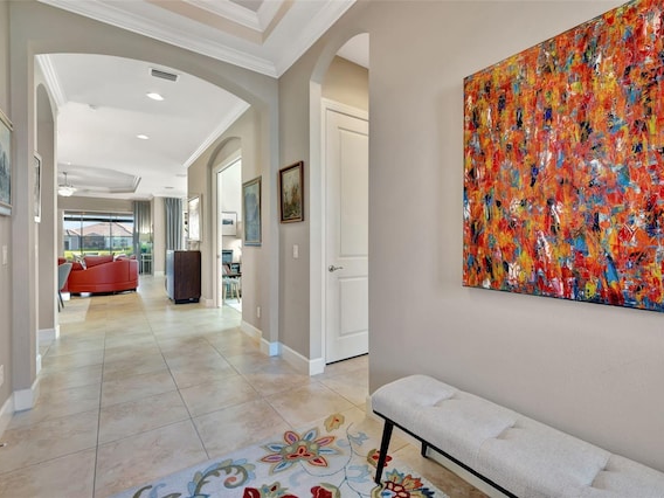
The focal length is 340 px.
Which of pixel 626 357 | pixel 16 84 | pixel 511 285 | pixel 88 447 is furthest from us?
pixel 16 84

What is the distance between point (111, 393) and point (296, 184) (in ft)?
7.20

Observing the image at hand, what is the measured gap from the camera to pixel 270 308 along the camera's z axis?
3.33 m

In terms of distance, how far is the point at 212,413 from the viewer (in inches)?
88.8

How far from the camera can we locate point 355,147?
320cm

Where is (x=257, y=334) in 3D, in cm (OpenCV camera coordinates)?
(-86, 100, 394)

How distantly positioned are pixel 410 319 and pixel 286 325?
163 cm

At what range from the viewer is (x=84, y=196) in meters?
11.2

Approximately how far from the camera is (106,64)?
10.7 ft

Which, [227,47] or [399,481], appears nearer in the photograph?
[399,481]

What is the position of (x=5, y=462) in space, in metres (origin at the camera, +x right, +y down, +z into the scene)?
(-1.68, 1.10, 1.73)

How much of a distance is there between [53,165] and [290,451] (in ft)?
14.5

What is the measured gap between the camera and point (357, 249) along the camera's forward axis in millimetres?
3220

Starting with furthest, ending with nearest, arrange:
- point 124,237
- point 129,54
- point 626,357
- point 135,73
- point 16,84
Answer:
point 124,237 → point 135,73 → point 129,54 → point 16,84 → point 626,357

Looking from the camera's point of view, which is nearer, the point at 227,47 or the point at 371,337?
the point at 371,337

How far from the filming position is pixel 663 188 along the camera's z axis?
1032 millimetres

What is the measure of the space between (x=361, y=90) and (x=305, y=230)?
4.86ft

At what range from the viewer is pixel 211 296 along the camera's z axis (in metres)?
5.88

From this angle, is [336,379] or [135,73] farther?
[135,73]

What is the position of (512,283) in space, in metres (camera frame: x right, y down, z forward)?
(0.76, 0.14, 1.42)

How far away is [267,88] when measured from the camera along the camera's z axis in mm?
3283

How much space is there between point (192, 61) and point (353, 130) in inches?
59.1

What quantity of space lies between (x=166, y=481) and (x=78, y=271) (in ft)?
22.5
